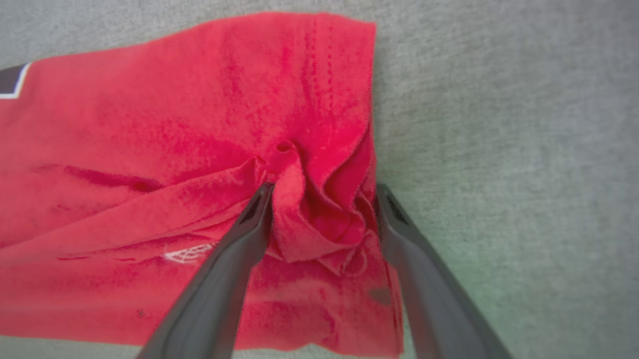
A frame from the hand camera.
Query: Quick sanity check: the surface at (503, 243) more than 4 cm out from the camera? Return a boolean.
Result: true
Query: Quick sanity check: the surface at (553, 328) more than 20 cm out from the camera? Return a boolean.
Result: false
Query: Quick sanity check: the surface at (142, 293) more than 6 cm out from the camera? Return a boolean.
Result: true
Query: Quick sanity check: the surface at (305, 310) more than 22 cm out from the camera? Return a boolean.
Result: false
